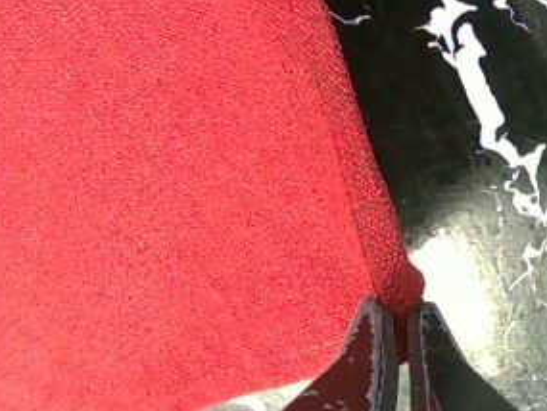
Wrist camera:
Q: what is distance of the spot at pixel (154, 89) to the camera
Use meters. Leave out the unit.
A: 0.191
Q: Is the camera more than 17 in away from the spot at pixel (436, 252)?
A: no
